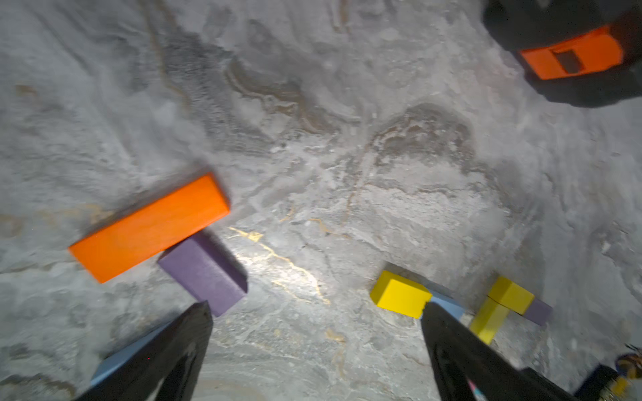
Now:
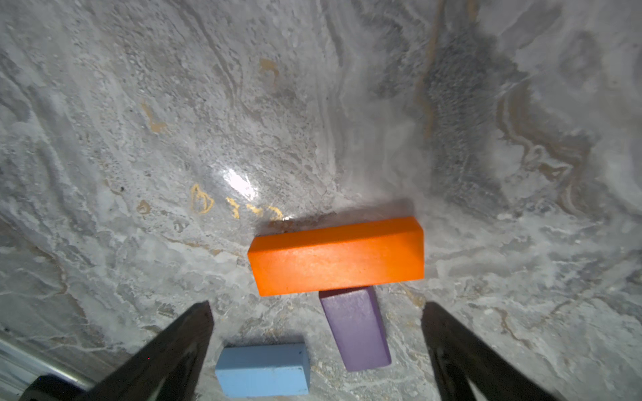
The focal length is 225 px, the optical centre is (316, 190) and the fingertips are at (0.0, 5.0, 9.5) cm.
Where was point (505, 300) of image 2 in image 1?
[313, 209]
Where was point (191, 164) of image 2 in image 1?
out of view
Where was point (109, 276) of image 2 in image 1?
out of view
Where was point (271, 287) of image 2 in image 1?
[106, 271]
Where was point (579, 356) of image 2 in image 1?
[384, 229]
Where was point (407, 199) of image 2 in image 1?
[199, 160]
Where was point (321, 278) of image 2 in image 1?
[148, 244]
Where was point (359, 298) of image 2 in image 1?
[191, 249]
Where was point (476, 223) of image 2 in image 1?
[260, 161]
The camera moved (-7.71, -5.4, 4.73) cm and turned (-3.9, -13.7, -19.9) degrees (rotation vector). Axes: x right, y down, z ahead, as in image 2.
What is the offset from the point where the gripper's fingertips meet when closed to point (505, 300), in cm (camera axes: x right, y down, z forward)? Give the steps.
Same point in image 1: (313, 209)
Lens distortion: small
Corrected for the turn = (313, 209) rotated by (3.9, 13.7, 19.9) degrees = (363, 201)
Parallax in x = 363 - 505 = -142 px
Pixels from centre = 363 - 316 = 47 px
Depth = (focal length * move right - pixels from centre * move ahead) / parallax = (225 * (-7.71) - 47 * 4.73) / (-142) = (-1734.75 - 222.31) / (-142) = -1957.06 / (-142) = 13.8 cm
Right of the camera: about 11.7 cm
Down from the camera: about 6.3 cm
From the fingertips = (right, down, depth) - fingertips = (11.7, 6.3, 13.8) - (0.0, 5.0, 9.5) = (11.7, 1.3, 4.3) cm
Between the fingers? no
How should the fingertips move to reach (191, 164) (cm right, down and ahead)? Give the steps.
Same point in image 1: out of view, so can't triangulate
Estimated depth: about 11.8 cm
Right of the camera = (x - centre x) * depth / focal length = (191 - 316) * 11.8 / 225 = -6.6 cm
Down from the camera = (y - centre y) * depth / focal length = (164 - 190) * 11.8 / 225 = -1.4 cm
From the fingertips = (right, down, depth) - fingertips = (-6.6, -1.4, 11.8) - (0.0, 5.0, 9.5) = (-6.6, -6.4, 2.3) cm
Between the fingers? no
